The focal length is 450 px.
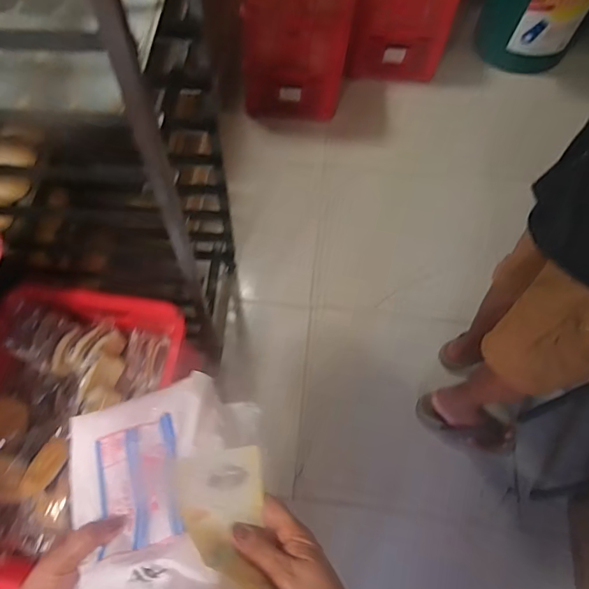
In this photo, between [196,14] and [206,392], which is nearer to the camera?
[206,392]

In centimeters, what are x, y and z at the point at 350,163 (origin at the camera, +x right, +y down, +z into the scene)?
(19.5, -46.5, 174.9)

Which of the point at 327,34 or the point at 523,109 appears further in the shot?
the point at 523,109

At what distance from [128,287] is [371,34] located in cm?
123.0

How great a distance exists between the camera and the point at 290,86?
67.58 inches

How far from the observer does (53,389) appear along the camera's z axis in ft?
2.736

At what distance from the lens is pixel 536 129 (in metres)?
1.673

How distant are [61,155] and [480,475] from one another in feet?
4.195

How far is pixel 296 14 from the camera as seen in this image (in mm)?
1489

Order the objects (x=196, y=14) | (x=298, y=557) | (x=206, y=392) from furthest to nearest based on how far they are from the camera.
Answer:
(x=196, y=14) → (x=206, y=392) → (x=298, y=557)

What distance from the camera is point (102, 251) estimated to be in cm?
127.9

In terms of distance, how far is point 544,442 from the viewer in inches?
46.80

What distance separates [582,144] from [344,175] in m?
1.045

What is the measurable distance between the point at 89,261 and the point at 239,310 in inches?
19.45

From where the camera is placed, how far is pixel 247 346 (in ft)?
4.602

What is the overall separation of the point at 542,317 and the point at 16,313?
0.969 metres

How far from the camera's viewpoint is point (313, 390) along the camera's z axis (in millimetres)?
1275

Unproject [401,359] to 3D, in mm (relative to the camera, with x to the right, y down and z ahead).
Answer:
(323, 210, 1415)

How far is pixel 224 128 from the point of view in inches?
70.14

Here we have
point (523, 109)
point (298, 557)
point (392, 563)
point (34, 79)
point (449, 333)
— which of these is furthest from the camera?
point (523, 109)

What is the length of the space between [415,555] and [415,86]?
161.5 centimetres

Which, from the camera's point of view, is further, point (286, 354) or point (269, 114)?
point (269, 114)

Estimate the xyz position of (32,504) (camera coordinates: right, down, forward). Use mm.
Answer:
(-452, 362, 699)
